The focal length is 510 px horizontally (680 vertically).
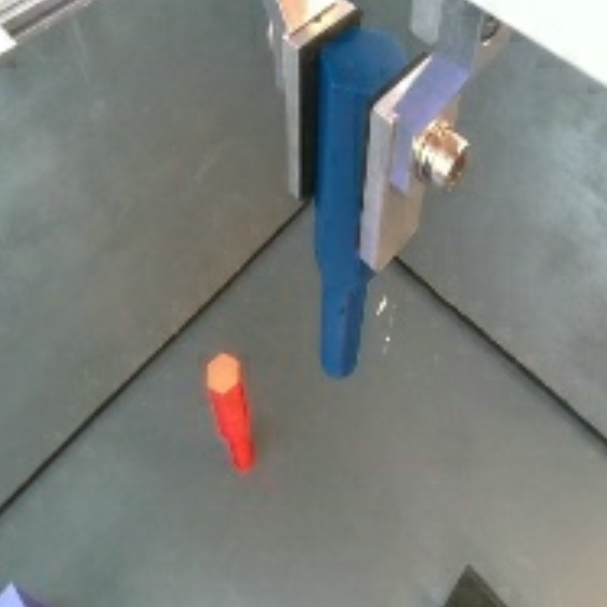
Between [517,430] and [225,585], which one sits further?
[517,430]

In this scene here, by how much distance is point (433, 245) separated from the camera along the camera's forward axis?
0.47m

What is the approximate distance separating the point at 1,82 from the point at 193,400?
0.757 ft

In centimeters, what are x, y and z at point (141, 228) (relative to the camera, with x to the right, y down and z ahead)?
(-13.8, -4.8, 43.5)

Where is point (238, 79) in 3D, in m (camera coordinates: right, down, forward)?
(-0.060, -0.156, 0.474)

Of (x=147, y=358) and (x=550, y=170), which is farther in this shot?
(x=147, y=358)

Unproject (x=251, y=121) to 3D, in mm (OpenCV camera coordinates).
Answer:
(-49, -130, 485)

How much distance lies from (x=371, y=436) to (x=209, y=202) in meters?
0.21

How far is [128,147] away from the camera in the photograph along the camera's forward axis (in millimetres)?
427

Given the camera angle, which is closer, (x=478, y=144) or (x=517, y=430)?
(x=517, y=430)

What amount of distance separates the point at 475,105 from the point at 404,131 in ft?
1.18

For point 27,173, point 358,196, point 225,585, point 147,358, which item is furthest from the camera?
point 147,358

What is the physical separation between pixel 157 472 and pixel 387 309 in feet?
0.73

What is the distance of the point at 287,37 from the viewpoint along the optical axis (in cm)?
12.7

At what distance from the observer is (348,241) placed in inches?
5.93

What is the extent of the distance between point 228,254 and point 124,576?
221 millimetres

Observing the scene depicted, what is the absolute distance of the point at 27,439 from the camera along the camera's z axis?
39.3cm

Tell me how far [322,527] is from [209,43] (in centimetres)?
32.6

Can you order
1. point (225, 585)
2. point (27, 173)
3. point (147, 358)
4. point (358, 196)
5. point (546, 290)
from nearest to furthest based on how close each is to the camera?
point (358, 196)
point (225, 585)
point (27, 173)
point (546, 290)
point (147, 358)

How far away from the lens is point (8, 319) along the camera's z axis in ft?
1.26

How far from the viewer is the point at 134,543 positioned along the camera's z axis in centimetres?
37.6

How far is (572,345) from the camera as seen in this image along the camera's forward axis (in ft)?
1.33

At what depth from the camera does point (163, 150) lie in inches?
17.42
